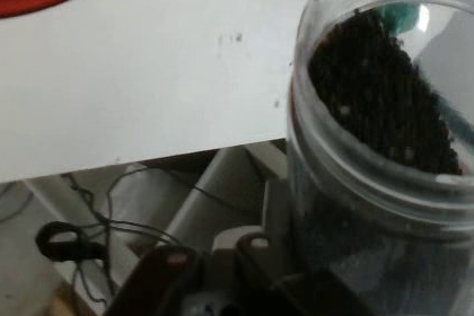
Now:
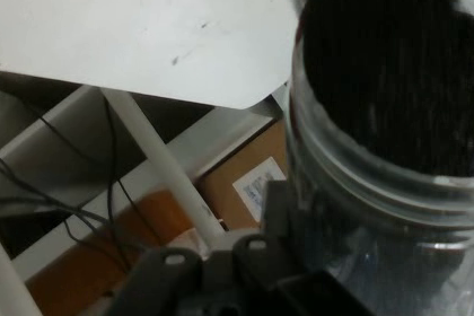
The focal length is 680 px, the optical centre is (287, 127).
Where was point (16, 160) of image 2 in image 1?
[183, 233]
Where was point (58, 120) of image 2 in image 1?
[210, 184]
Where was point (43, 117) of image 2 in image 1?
[196, 186]
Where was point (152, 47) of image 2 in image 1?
[250, 99]
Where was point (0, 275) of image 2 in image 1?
out of view
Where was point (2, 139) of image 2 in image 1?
[170, 215]
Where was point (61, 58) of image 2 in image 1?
[170, 136]
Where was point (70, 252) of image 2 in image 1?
hidden
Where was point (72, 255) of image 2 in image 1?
hidden
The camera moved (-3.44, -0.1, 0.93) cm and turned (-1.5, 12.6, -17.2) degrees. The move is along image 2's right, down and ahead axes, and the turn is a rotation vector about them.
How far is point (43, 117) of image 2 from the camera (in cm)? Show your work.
In image 1: (196, 186)
Lens distortion: small
With the camera's turn undone = (196, 186) rotated by (1.5, -12.6, 17.2) degrees = (27, 117)
Parallax in x = 27 - 43 = -16 px
Pixels from centre = 27 - 287 = -260 px
Depth = (focal length × move right - pixels from centre × move ahead) / parallax = (680 × (-3.44) - (-260) × 0.93) / (-16) = (-2339.2 - (-241.8)) / (-16) = -2097.4 / (-16) = 131.1 cm
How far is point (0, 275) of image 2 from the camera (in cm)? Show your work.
In image 1: out of view, so can't triangulate
Depth ≈ 76.6 cm
